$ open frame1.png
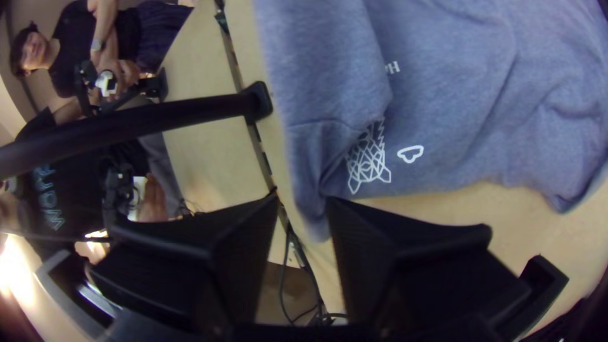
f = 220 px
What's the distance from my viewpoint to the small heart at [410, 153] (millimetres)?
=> 126mm
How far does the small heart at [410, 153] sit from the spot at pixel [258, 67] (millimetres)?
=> 208mm
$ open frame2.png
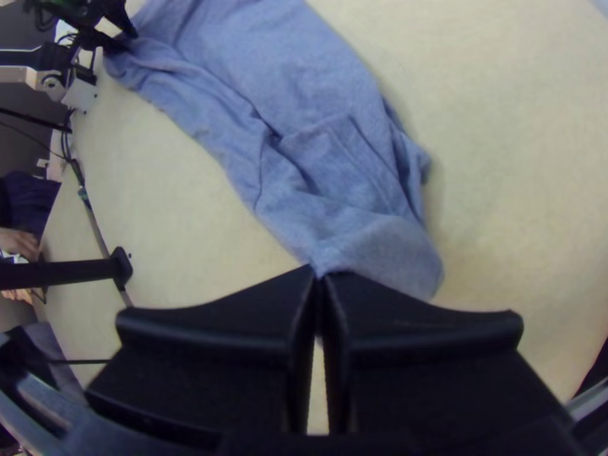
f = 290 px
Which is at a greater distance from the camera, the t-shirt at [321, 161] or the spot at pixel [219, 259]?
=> The spot at pixel [219, 259]
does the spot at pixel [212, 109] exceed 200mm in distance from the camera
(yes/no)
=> Yes
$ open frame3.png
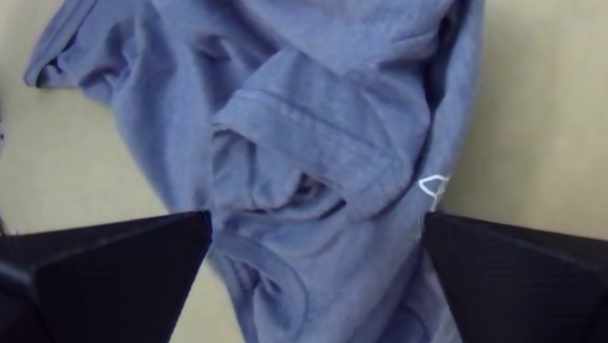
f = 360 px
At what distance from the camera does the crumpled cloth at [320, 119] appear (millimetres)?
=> 143mm
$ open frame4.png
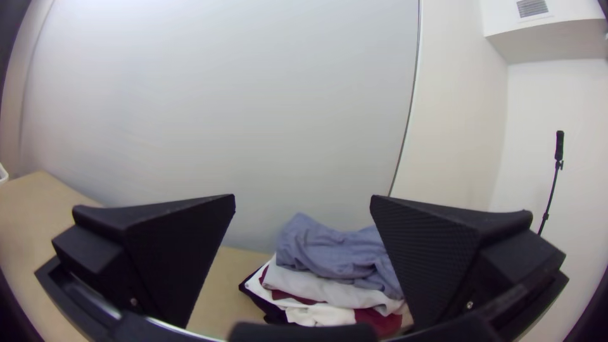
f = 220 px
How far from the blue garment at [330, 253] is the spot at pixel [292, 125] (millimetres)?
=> 404mm
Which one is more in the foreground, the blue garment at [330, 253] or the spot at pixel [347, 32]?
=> The blue garment at [330, 253]
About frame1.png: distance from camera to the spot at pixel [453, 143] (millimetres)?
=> 121mm
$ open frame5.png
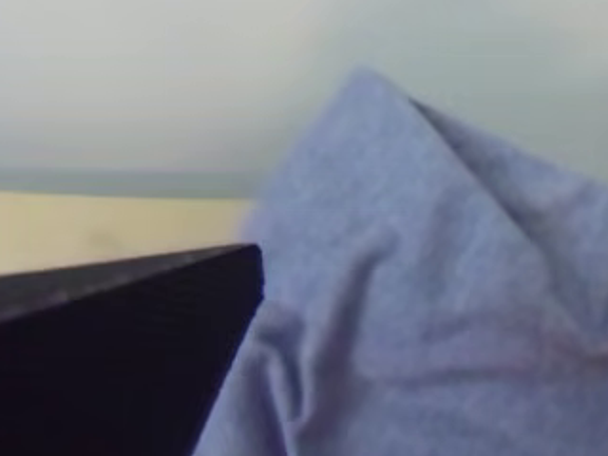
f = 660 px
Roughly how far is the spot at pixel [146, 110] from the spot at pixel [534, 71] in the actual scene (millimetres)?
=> 298mm
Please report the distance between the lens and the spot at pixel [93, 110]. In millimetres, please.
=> 498mm
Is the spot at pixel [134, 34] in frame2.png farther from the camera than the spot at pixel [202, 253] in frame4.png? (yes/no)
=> Yes
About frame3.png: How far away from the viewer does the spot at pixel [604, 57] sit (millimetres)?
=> 157mm
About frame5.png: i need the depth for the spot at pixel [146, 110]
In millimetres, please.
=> 495mm
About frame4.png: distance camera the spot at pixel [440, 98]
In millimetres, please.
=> 697mm
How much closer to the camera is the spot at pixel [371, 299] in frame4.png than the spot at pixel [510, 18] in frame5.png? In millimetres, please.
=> 147mm
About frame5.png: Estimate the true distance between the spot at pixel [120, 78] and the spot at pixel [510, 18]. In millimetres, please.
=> 290mm
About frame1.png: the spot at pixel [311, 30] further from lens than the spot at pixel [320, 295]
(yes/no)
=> No
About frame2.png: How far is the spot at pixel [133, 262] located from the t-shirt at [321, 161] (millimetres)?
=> 287mm
